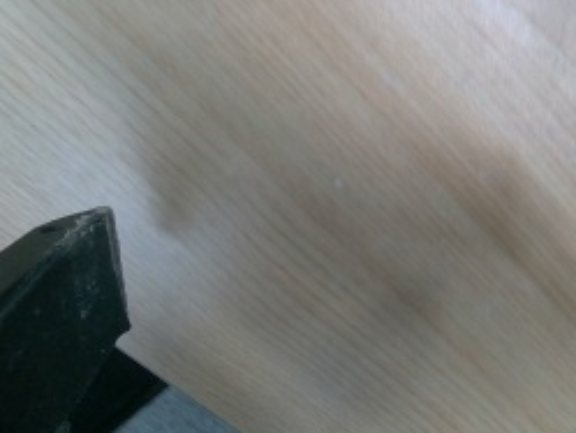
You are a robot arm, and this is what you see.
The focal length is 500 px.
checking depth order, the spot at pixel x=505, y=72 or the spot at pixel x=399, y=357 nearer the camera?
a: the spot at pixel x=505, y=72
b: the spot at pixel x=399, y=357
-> a
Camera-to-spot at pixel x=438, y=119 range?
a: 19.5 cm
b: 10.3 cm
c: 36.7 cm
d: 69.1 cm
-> b
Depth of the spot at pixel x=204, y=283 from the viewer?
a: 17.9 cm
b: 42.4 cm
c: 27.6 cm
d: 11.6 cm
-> d
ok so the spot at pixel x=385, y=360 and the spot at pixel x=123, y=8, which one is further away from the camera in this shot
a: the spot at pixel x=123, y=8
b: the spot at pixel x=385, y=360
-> b
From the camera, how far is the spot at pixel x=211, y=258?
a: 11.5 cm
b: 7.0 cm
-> a
